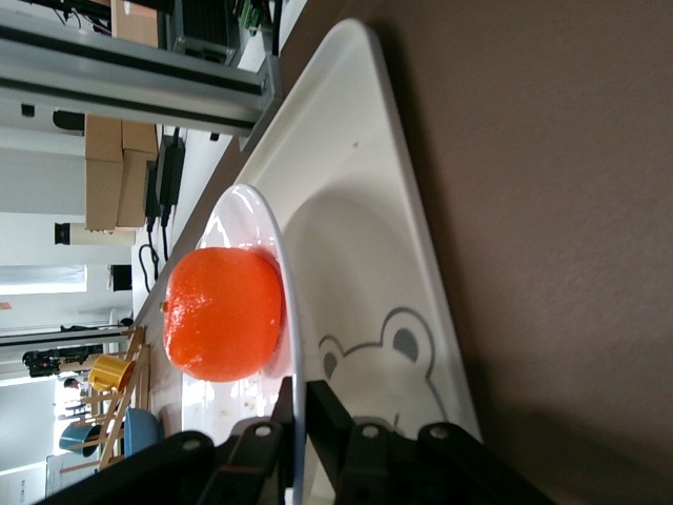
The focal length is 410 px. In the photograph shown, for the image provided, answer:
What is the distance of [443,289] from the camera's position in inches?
6.59

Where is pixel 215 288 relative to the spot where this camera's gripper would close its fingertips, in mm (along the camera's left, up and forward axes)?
(48, 43, 30)

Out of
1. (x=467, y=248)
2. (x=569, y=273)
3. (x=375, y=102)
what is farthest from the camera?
(x=375, y=102)

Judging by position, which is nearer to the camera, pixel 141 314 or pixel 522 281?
pixel 522 281

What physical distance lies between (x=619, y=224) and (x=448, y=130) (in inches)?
3.03

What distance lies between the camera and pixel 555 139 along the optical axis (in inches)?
5.01

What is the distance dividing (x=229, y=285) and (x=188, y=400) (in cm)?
15.5

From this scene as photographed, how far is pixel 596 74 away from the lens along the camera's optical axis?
0.117 meters

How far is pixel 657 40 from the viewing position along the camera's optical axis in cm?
10.5

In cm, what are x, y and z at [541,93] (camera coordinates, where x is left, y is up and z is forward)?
(-6.6, 5.3, 13.2)

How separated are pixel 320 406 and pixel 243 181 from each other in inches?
10.21

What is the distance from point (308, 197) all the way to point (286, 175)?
4.2 centimetres

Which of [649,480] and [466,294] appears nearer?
[649,480]

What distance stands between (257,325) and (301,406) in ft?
0.234

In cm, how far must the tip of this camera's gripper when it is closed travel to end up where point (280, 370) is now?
5.4

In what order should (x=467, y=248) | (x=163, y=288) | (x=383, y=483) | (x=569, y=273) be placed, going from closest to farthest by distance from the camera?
(x=383, y=483) → (x=569, y=273) → (x=467, y=248) → (x=163, y=288)

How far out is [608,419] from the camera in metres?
0.114

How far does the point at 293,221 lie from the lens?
0.277 m

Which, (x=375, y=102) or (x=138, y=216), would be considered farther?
(x=138, y=216)

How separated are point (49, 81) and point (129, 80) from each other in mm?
46

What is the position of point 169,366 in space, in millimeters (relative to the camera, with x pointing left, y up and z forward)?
(293, -194, 700)

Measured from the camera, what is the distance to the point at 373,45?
0.202m

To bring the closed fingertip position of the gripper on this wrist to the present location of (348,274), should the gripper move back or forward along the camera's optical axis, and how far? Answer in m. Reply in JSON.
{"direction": "forward", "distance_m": 0.056}

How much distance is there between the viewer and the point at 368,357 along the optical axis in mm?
202

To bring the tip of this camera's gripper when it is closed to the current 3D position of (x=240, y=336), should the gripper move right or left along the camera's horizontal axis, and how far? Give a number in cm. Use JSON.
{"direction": "left", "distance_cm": 3.6}

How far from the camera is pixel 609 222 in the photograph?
0.373 feet

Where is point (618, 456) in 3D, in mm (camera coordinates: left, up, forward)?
(-78, -56, 112)
